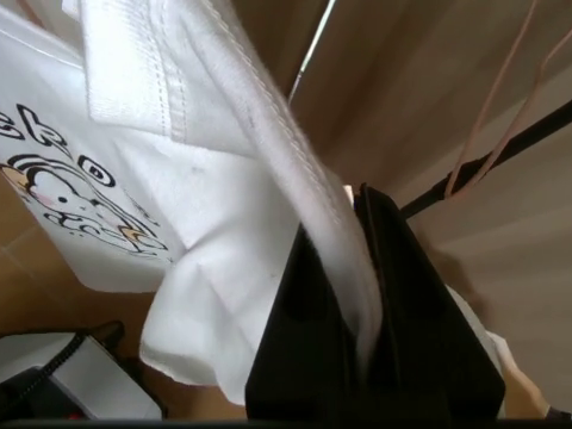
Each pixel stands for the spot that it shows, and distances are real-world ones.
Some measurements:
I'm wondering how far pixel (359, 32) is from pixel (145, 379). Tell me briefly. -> They're about 1022 mm apart.
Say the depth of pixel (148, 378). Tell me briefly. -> I'd say 1078 mm.
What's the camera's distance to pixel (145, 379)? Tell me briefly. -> It's 1075 mm away.
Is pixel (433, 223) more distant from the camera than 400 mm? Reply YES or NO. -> YES
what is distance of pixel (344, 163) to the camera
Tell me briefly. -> Depth: 1184 mm.
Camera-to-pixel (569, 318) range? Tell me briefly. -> That's 935 mm.
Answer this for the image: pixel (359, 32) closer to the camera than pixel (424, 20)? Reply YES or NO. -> NO
